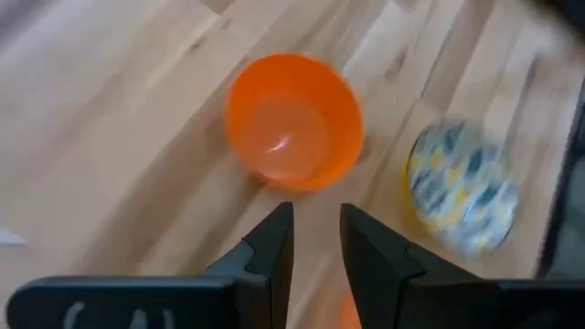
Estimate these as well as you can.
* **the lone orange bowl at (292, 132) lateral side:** Left
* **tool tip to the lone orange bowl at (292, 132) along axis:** 18.4 cm
